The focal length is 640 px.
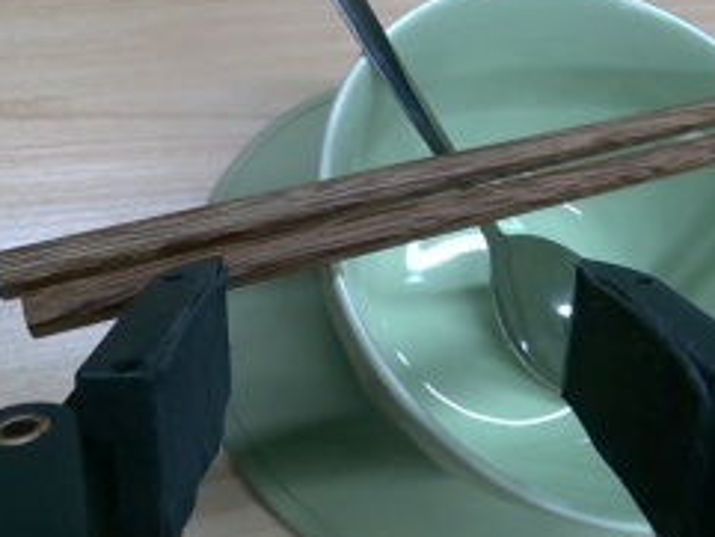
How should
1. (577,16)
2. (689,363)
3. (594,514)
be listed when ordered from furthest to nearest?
(577,16), (594,514), (689,363)

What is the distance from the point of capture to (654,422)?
3.13 inches

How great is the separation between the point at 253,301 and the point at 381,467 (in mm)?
55

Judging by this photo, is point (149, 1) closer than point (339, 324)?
No

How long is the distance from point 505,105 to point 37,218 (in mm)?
132

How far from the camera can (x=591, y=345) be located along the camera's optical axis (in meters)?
0.09

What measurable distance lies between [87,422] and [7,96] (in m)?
0.15

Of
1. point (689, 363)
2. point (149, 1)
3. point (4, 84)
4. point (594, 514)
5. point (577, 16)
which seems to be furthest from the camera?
point (149, 1)

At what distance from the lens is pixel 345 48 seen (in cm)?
22.0

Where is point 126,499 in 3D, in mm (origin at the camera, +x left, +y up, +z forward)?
(26, -26, 70)

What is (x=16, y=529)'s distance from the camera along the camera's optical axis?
53 millimetres

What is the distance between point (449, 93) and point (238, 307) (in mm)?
78

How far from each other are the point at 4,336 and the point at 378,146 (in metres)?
0.11

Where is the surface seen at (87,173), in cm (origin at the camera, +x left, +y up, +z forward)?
(7.8, 2.7, 18.2)

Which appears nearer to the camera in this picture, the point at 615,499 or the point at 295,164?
the point at 615,499

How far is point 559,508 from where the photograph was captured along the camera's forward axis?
0.11 meters

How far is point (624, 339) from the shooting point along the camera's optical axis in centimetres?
8.6

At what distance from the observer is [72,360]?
0.16 m

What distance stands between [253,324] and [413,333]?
0.04 metres

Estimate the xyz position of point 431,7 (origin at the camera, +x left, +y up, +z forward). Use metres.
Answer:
(-0.016, 0.057, 0.139)

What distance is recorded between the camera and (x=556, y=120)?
0.589 ft

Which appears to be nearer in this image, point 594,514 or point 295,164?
point 594,514

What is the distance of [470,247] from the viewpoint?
0.18 m
